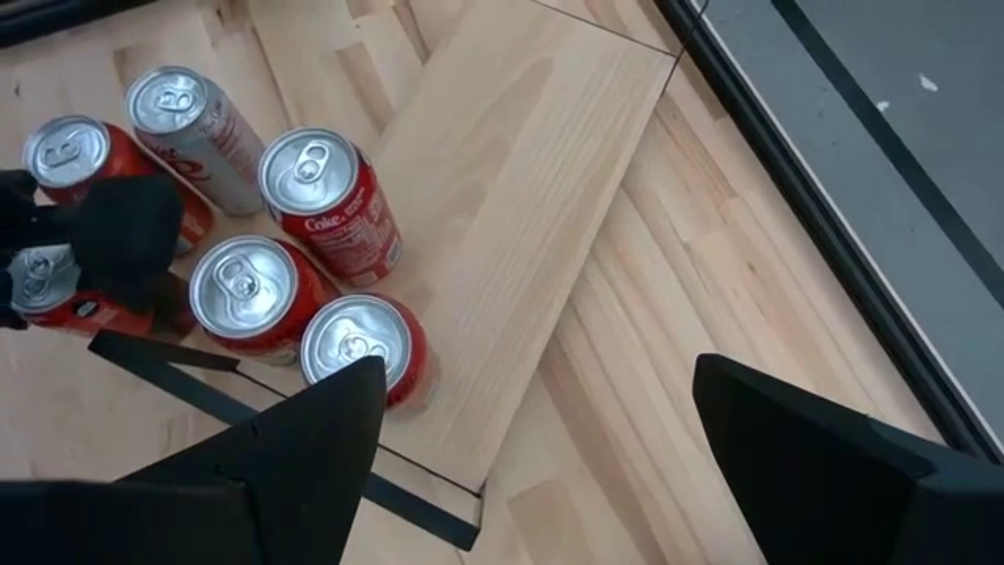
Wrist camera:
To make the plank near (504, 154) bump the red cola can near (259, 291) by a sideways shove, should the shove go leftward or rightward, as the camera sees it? Leftward.
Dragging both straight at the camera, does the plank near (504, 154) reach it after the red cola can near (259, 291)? Yes.
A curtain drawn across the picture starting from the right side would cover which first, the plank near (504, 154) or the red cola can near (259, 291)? The plank.
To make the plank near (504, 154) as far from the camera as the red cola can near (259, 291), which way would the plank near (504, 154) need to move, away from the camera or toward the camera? Toward the camera.
